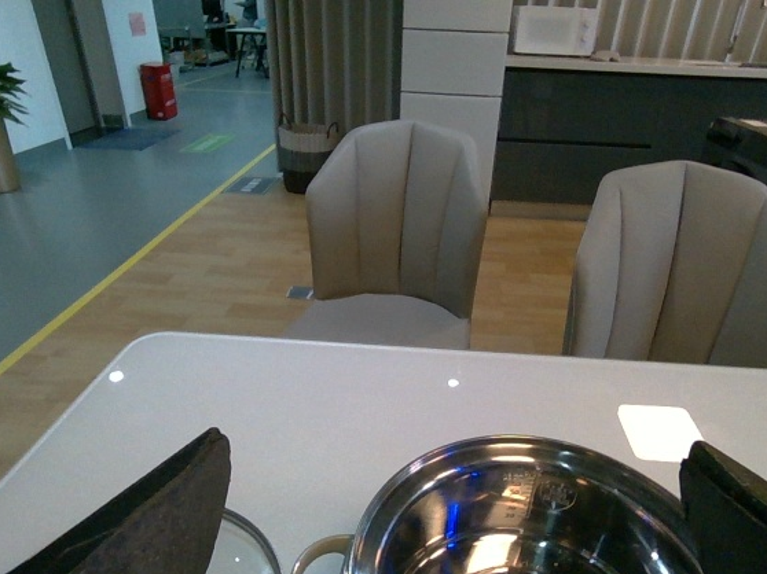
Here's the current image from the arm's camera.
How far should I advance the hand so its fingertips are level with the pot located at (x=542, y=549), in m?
0.206

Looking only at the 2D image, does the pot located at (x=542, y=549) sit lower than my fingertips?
yes

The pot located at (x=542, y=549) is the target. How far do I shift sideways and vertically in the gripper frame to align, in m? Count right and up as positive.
0.099, -0.284

